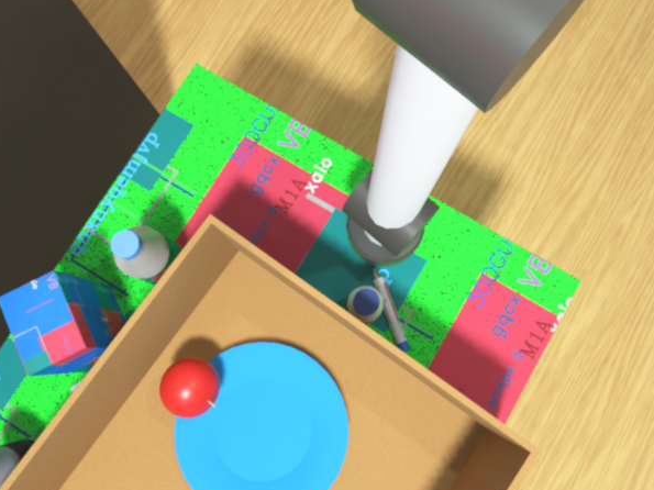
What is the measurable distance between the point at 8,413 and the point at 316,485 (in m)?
0.399

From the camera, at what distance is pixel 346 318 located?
588 mm

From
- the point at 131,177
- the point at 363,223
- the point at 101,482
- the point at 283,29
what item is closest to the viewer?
the point at 363,223

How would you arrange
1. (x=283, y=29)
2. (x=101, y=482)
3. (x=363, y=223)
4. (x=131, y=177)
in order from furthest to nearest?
(x=283, y=29)
(x=131, y=177)
(x=101, y=482)
(x=363, y=223)

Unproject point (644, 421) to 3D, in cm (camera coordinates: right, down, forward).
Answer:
(76.8, 42.7, 142.7)

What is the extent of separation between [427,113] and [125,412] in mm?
581

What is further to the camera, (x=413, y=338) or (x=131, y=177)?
(x=131, y=177)

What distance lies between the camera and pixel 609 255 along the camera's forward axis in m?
1.500

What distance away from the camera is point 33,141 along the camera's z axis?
101.7cm

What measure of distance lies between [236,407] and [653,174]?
131.1cm

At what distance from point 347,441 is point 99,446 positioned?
0.309 metres

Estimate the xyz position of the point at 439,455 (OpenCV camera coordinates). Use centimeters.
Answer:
(13.7, 25.7, 72.2)

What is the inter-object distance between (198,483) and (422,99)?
1.868 ft

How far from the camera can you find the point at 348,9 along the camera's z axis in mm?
1641

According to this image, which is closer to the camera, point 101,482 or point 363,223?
point 363,223

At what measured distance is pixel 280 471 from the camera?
2.359 ft

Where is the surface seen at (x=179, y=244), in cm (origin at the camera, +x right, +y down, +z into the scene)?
(-19.5, -0.1, 78.0)

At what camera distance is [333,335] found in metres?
0.751

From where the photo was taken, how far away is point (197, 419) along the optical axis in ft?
2.382

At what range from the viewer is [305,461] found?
0.719 m

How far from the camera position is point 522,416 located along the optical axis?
4.711ft

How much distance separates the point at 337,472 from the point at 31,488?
33.7cm
